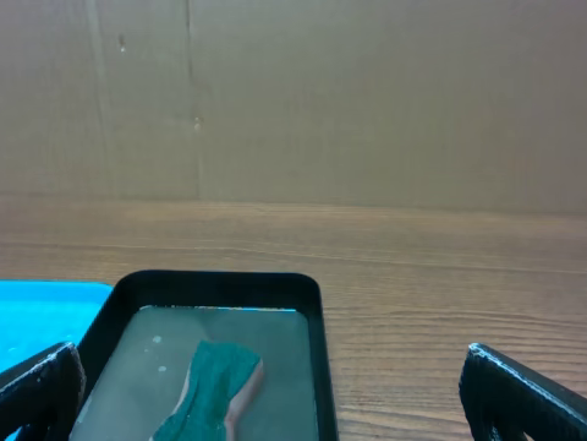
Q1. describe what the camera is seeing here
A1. A black-rimmed tray with a green and pinkish cloth-like item in it sits on a wood-grain surface, with something bright blue to its left and a plain brownish panel behind.

Q2. Which would the camera see as farther away: pixel column 49, row 58 or the cloth seen at column 213, row 386?
A2. pixel column 49, row 58

Q3. which one is more distant pixel column 555, row 177 or pixel column 324, row 282
A3. pixel column 555, row 177

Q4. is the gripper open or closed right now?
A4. It's open, with the two jaws well apart.

Q5. Judging from the image, how far is the cloth seen at column 213, row 386 from pixel column 555, row 177?
A5. 58.0 centimeters

Q6. please estimate depth for pixel column 147, row 41
A6. 54.6 centimeters

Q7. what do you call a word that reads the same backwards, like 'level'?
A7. a palindrome

